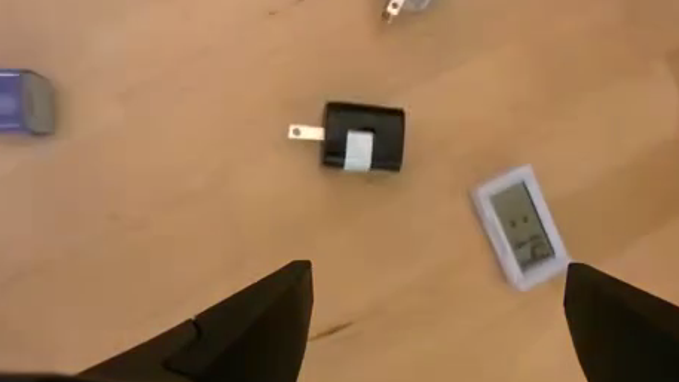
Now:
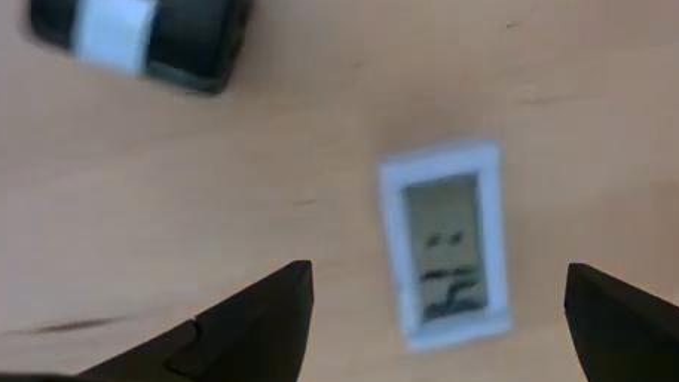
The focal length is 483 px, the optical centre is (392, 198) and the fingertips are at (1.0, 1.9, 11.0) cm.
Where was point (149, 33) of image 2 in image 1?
[371, 151]
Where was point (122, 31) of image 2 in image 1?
[363, 153]
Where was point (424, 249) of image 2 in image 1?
[511, 229]
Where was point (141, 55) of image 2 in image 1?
[369, 163]
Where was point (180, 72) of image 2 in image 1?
[384, 167]
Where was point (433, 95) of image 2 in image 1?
[489, 147]
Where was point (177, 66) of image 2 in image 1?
[383, 165]
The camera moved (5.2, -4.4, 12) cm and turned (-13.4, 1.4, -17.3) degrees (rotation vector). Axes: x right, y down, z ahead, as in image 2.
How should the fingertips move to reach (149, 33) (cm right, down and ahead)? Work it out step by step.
Same point in image 1: (371, 151)
Lens distortion: small
Without the rotation = (371, 151) rotated by (13.4, -1.4, 17.3) degrees = (391, 27)
Disparity in x = 391 - 149 = 242 px
Pixels from centre = 391 - 392 = -1 px
Depth = (focal length * move right - pixels from centre * move ahead) / disparity = (483 * 5.2 - (-1) * 12) / 242 = (2511.6 - (-12)) / 242 = 2523.6 / 242 = 10.4 cm
Right of the camera = (x - centre x) * depth / focal length = (149 - 392) * 10.4 / 483 = -5.2 cm
Down from the camera = (y - centre y) * depth / focal length = (33 - 198) * 10.4 / 483 = -3.6 cm
Offset = (right, down, depth) - fingertips = (-5.2, -3.6, 10.4) - (1.0, 1.9, 11.0) = (-6.2, -5.5, -0.6) cm
Between the fingers? no
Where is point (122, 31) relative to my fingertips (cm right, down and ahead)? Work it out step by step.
Same point in image 1: (363, 153)
Lens distortion: small
Without the rotation = (363, 153) rotated by (13.4, -1.4, 17.3) degrees = (383, 27)
Disparity in x = 383 - 122 = 261 px
Pixels from centre = 383 - 392 = -9 px
Depth = (focal length * move right - pixels from centre * move ahead) / disparity = (483 * 5.2 - (-9) * 12) / 261 = (2511.6 - (-108)) / 261 = 2619.6 / 261 = 10.0 cm
Right of the camera = (x - centre x) * depth / focal length = (122 - 392) * 10.0 / 483 = -5.6 cm
Down from the camera = (y - centre y) * depth / focal length = (31 - 198) * 10.0 / 483 = -3.5 cm
Offset = (right, down, depth) - fingertips = (-5.6, -3.5, 10.0) - (1.0, 1.9, 11.0) = (-6.6, -5.4, -1.0) cm
Between the fingers? no
